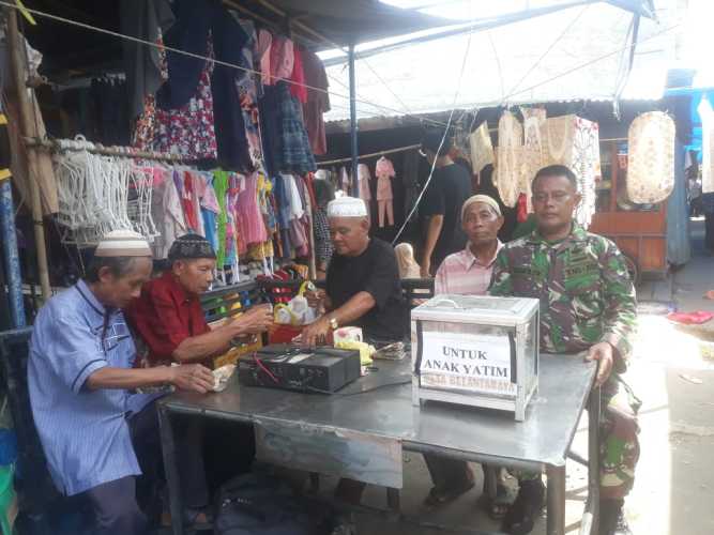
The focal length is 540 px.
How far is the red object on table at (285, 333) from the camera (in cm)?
321.7
